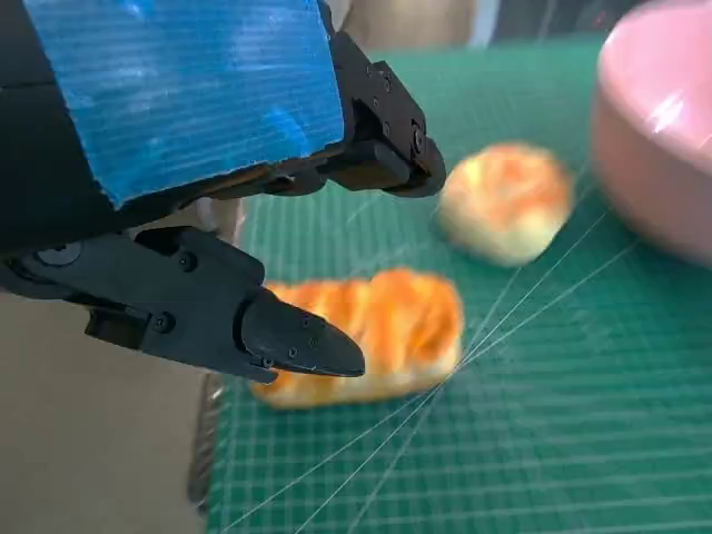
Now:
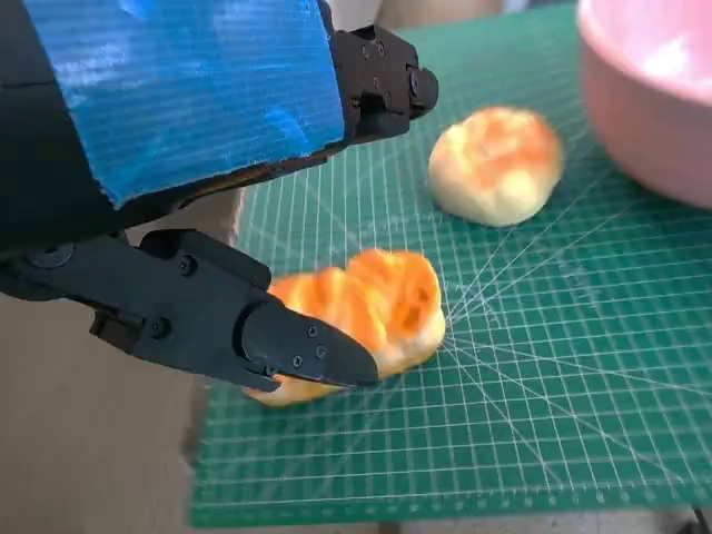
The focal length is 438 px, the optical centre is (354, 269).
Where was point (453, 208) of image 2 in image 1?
[466, 243]
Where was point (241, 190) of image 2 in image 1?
[242, 204]
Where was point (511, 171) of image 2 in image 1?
[525, 213]
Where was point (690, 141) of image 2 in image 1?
[702, 203]
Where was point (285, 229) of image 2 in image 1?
[291, 253]
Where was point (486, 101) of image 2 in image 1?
[488, 133]
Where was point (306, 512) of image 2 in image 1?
out of view
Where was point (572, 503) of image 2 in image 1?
out of view
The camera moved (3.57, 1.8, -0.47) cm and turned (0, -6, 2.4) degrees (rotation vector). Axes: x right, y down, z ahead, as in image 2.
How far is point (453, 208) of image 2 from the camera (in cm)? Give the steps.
In image 1: (466, 243)
Lens distortion: small
With the camera's turn undone = (466, 243) rotated by (0, 6, -2.4) degrees = (515, 236)
Shift in x = 515 − 453 = 62 px
Pixels from centre = 515 − 354 = 161 px
Depth = (focal length × move right − pixels from centre × move ahead) ÷ shift = (438 × 3.57 − 161 × (-0.47)) ÷ 62 = (1563.66 − (-75.67)) ÷ 62 = 1639.33 ÷ 62 = 26.4 cm
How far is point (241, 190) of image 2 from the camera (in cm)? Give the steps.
In image 1: (242, 204)
Lens distortion: small
With the camera's turn undone = (242, 204) rotated by (0, 6, -2.4) degrees = (287, 209)
Shift in x = 287 − 241 = 46 px
Pixels from centre = 287 − 354 = -67 px
Depth = (focal length × move right − pixels from centre × move ahead) ÷ shift = (438 × 3.57 − (-67) × (-0.47)) ÷ 46 = (1563.66 − 31.49) ÷ 46 = 1532.17 ÷ 46 = 33.3 cm
